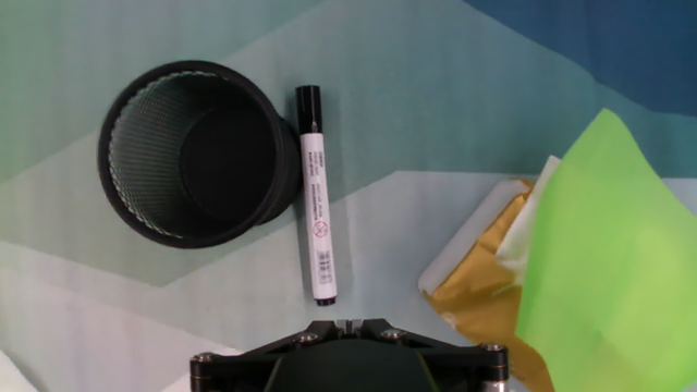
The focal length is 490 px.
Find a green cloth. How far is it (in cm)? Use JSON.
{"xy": [589, 261], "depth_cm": 26.2}
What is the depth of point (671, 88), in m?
0.324
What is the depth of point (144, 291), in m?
0.335
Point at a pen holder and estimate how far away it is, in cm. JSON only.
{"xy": [143, 88], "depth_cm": 23.7}
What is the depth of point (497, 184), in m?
0.327
